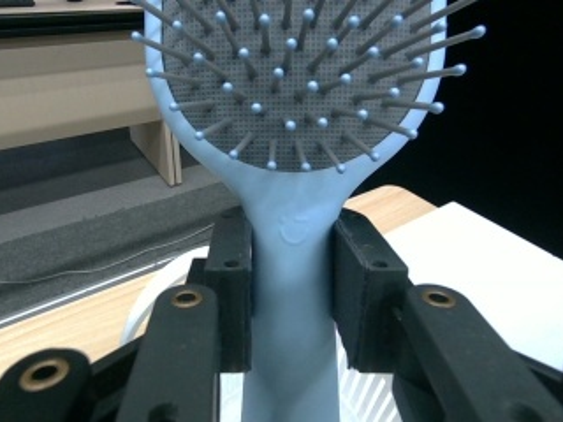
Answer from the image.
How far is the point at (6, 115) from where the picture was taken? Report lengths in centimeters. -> Around 125 cm.
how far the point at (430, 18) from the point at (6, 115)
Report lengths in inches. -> Around 61 in.
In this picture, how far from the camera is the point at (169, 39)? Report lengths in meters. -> Around 0.08 m.
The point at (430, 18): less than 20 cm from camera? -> Yes.
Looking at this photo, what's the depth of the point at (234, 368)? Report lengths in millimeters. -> Around 81 mm.
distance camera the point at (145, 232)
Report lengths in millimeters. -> Around 1457 mm.
